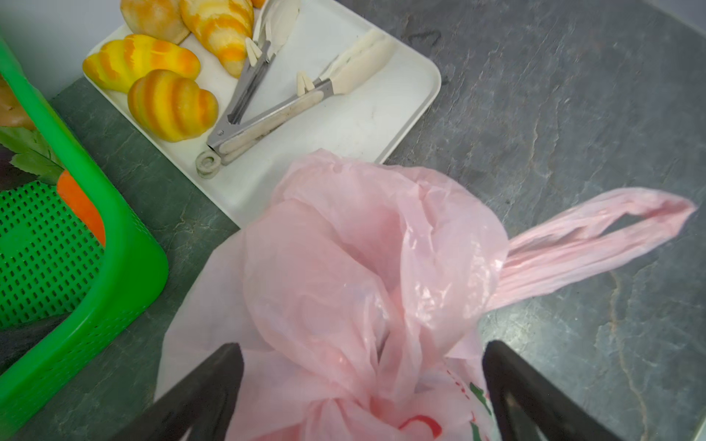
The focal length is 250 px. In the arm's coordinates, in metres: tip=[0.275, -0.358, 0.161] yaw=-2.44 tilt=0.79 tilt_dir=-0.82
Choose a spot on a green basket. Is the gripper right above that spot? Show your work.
Green basket: pixel (72, 270)
Spot straight below the gripper: (361, 328)
Gap right in the image ≈ -0.289 m
Gap up in the image ≈ 0.052 m
Image right, in the arm's axes = (cos(yaw), sin(yaw)) = (cos(-2.44), sin(-2.44)) = (-0.764, -0.645)
Image up, in the arm's axes = (-sin(yaw), cos(yaw)) = (0.645, -0.764)
Move = gap right × image right + gap up × image up = -0.289 × (-0.764, -0.645) + 0.052 × (0.645, -0.764) = (0.254, 0.147) m
New position = tip + move = (0.275, -0.358) + (0.254, 0.147) = (0.529, -0.211) m
Distance to move = √(0.254² + 0.147²) = 0.293 m
Lined up (within 0.02 m)? 0.293 ≥ 0.02, so no
